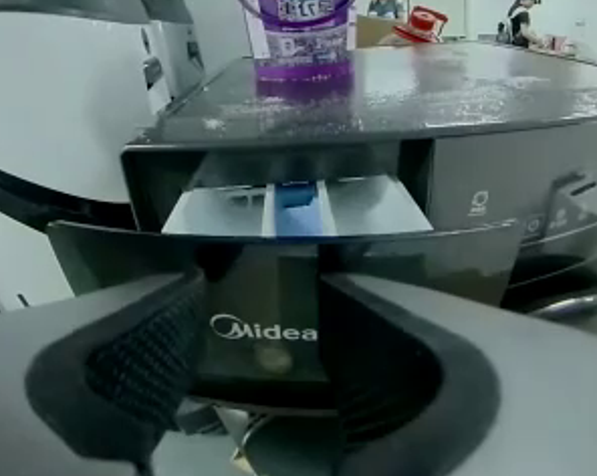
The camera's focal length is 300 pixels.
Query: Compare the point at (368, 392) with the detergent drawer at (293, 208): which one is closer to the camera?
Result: Closer: the point at (368, 392)
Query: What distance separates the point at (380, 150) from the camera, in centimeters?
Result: It's 18.3 cm away.
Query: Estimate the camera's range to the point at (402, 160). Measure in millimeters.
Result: Maybe 189 mm.
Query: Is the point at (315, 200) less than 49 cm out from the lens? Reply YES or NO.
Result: YES
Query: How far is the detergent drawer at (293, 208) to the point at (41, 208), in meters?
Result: approx 0.393 m
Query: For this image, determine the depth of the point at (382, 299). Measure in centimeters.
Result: Somewhere near 8.7 cm.
